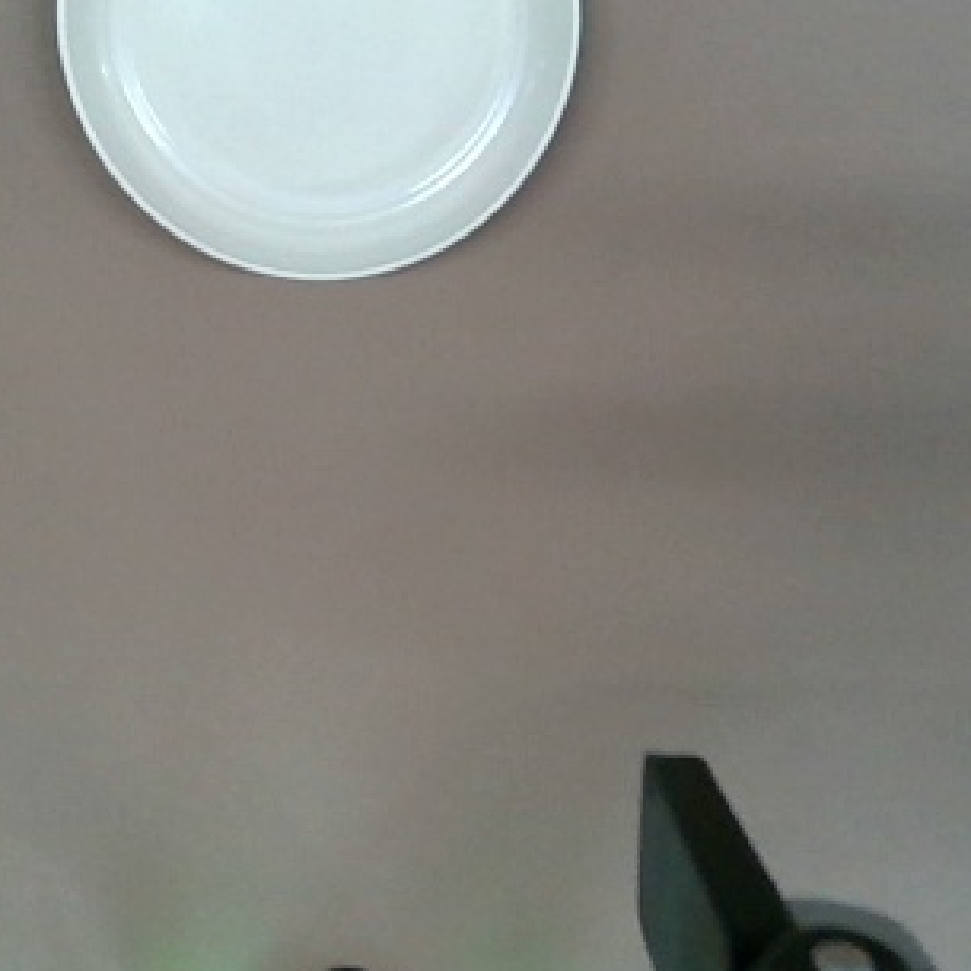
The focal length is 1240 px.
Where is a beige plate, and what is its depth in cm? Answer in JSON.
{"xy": [323, 11], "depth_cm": 48.6}
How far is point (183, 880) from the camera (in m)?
0.632
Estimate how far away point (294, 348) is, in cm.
53.7
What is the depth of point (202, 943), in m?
0.647
